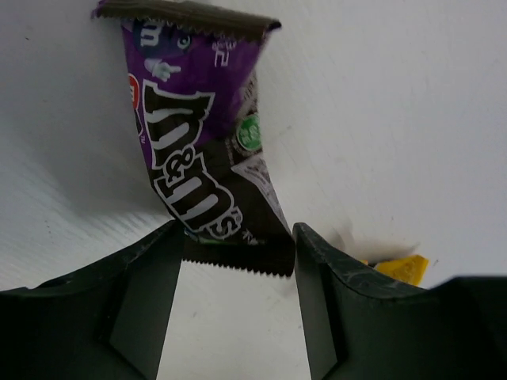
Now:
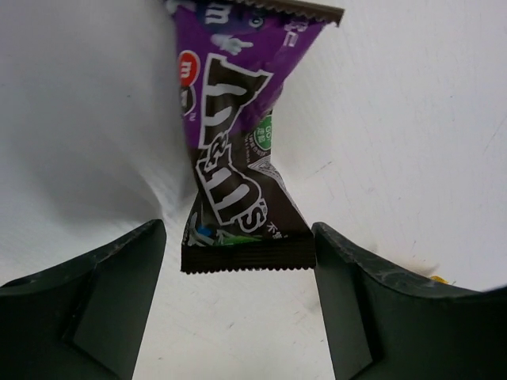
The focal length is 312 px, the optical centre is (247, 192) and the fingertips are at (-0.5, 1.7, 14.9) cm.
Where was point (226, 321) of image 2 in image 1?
[189, 310]
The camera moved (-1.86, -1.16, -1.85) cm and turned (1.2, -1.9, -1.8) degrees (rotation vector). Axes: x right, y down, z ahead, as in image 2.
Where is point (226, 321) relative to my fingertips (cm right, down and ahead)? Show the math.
Match in image 1: (189, 310)
Lens distortion: small
With the camera's turn undone = (189, 310) rotated by (-1.2, 1.9, 1.8) degrees = (195, 315)
Disparity in x = 195 - 226 = -31 px
Pixels from centre = 195 - 247 = -52 px
Depth = (focal length × move right - pixels from centre × move ahead) / disparity = (312 × (-1.86) - (-52) × (-1.85)) / (-31) = (-580.32 - 96.2) / (-31) = -676.52 / (-31) = 21.8 cm
Right of the camera = (x - centre x) × depth / focal length = (226 - 247) × 21.8 / 312 = -1.5 cm
Down from the camera = (y - centre y) × depth / focal length = (321 - 192) × 21.8 / 312 = 9.0 cm
From the fingertips = (right, down, depth) - fingertips = (-1.5, 9.0, 21.8) - (-0.5, 1.7, 14.9) = (-1.0, 7.3, 6.9) cm
Between the fingers? no
